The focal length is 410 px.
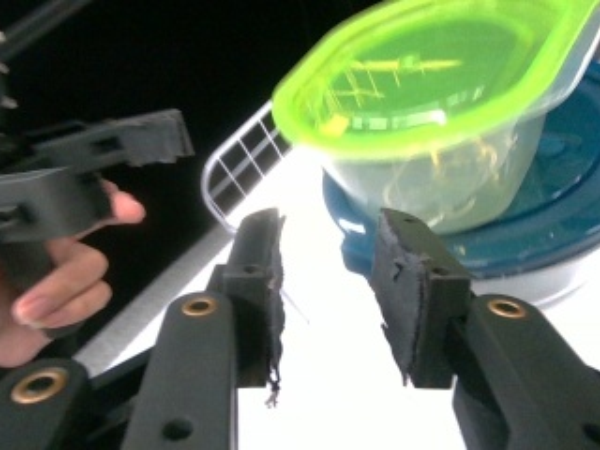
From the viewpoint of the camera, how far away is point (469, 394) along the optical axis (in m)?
0.073

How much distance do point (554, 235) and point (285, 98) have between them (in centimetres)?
11.6

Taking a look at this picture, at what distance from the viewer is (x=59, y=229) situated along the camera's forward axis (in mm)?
155

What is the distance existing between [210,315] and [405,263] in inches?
1.69

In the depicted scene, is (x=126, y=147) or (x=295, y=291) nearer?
(x=126, y=147)

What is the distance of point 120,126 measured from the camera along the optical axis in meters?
0.211

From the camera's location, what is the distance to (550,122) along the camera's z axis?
184mm

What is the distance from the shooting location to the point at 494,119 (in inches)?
4.48

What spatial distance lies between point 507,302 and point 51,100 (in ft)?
3.649

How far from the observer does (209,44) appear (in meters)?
1.214

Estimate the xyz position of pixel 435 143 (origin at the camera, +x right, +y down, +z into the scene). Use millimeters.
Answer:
(39, -23, 118)

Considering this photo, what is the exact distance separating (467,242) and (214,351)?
131mm

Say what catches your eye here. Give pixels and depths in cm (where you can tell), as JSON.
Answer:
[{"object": "lime-green lid", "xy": [443, 104]}, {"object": "blue-lidded container", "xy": [584, 177], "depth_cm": 16.2}]

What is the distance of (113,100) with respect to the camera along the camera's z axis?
1048 mm

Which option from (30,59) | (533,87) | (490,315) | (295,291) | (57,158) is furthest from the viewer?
(30,59)

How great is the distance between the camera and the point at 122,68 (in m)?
1.047

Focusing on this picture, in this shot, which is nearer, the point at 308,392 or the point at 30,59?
the point at 308,392

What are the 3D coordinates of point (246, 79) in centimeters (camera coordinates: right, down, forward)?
(-17.8, -48.1, 134.3)
